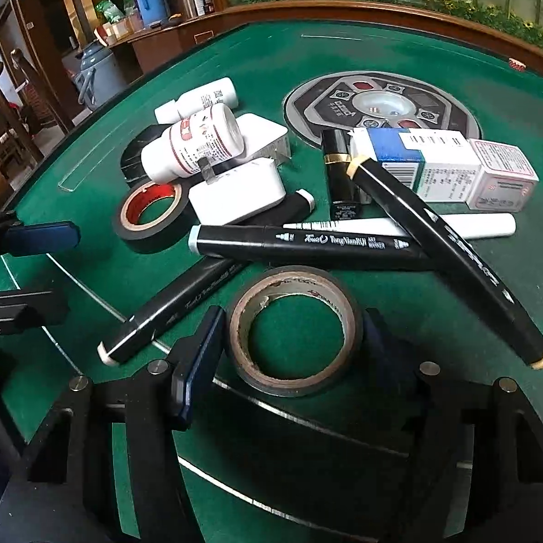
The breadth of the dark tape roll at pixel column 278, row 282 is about 55 millimeters.
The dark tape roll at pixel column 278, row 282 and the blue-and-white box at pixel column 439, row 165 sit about 112 millimeters from each other.
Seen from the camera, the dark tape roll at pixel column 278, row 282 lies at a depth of 129 millimeters.
